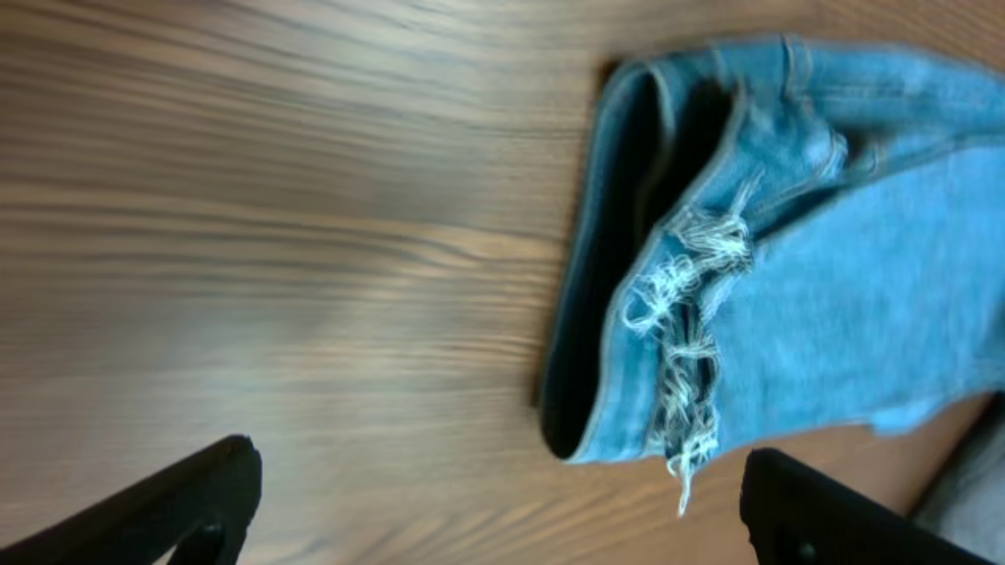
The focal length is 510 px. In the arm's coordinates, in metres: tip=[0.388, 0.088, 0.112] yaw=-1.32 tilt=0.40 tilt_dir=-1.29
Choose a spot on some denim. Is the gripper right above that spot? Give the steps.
Denim: at (782, 287)
Going straight down, the gripper lands at: (381, 245)
Offset right in the picture ≈ 0.204 m
Offset up in the picture ≈ -0.046 m
Picture right, in the arm's axes = (cos(yaw), sin(yaw)) = (cos(-1.32), sin(-1.32)) = (0.248, -0.969)
Picture up, in the arm's axes = (-sin(yaw), cos(yaw)) = (0.969, 0.248)
Move = offset right × picture right + offset up × picture up = 0.204 × (0.248, -0.969) + (-0.046) × (0.969, 0.248) = (0.006, -0.209) m
Goal = tip + move = (0.388, 0.088) + (0.006, -0.209) = (0.394, -0.121) m
Length of the move = √(0.006² + (-0.209)²) = 0.209 m
Lined up (within 0.02 m)? 0.209 ≥ 0.02, so no
